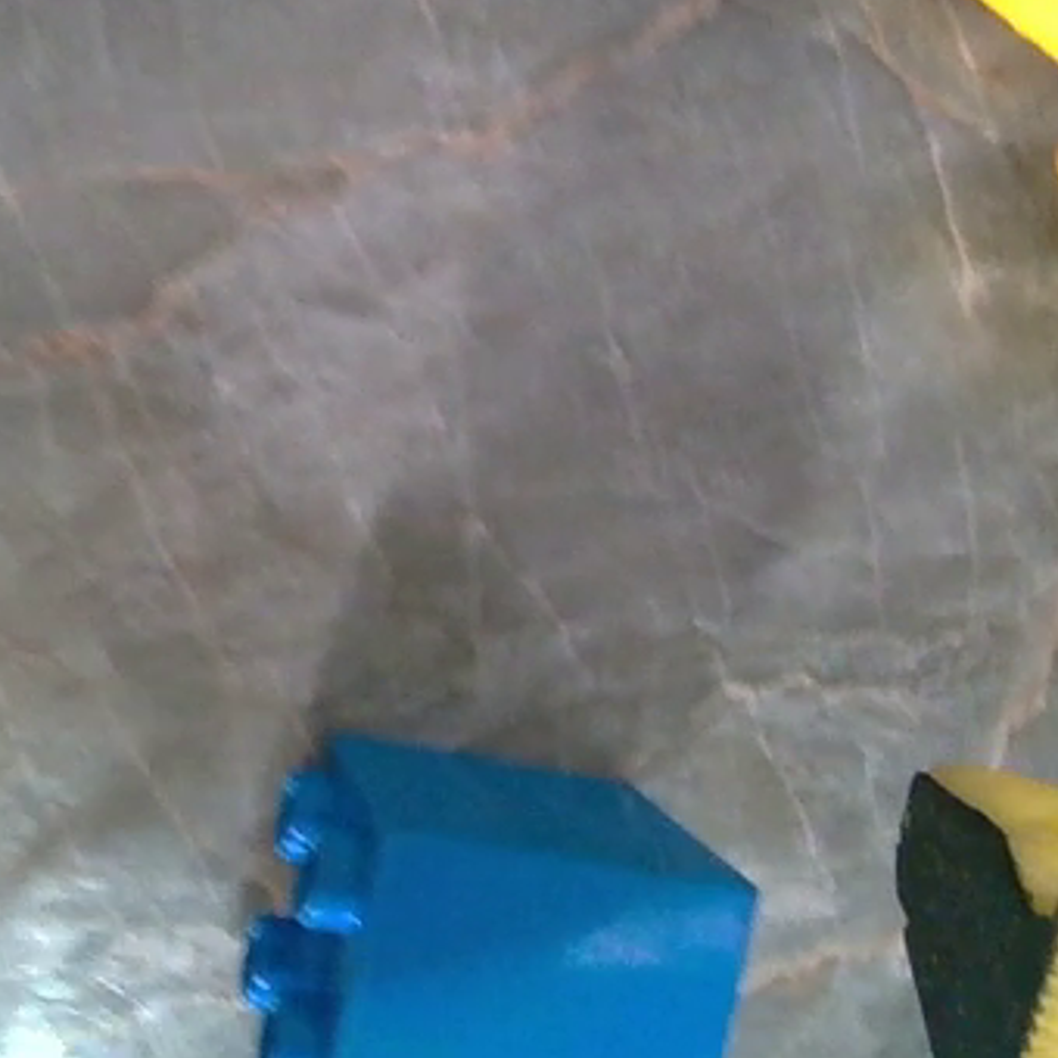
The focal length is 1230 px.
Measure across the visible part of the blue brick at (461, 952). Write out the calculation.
True span ≈ 5.0 cm
Edge pixels: (268, 917), (737, 1002)
Span in pixels = √((737 - 268)² + (1002 - 917)²) = 477 px
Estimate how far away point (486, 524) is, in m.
0.144
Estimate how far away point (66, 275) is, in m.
0.133
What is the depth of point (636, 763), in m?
0.149
